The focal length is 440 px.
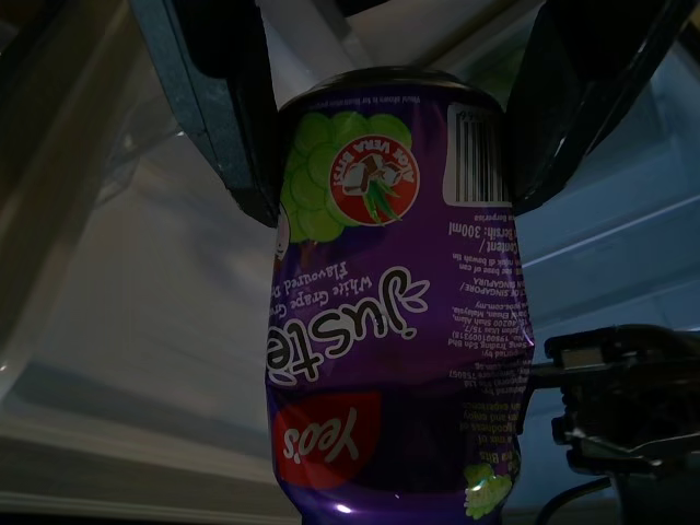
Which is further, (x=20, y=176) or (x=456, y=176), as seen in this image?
(x=20, y=176)

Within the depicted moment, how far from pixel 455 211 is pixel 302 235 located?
0.097ft

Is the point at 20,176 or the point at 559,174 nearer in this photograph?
the point at 559,174

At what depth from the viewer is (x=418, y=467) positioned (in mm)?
69

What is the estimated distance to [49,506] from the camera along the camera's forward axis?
209 millimetres

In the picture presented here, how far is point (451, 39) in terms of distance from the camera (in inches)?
32.95

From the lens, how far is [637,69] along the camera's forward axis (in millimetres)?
63

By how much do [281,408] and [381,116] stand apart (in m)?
0.057

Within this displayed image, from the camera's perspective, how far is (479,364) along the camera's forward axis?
7.7 centimetres

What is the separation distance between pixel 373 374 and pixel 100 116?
10.03 inches

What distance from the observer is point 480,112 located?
8.7 cm

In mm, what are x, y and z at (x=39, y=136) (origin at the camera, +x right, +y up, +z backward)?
(-167, 73, -228)

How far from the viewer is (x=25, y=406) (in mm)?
208

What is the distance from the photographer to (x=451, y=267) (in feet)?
0.261

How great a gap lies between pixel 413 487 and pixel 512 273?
0.043 m

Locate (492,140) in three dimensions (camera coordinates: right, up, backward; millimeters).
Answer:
(28, 27, -87)

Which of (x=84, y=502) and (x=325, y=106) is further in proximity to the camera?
(x=84, y=502)

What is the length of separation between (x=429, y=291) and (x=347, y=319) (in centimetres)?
1.6

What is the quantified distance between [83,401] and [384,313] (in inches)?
8.93

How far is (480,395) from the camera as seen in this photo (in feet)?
0.250

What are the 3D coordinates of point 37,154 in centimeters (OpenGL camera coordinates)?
(-16.4, 6.2, -22.3)
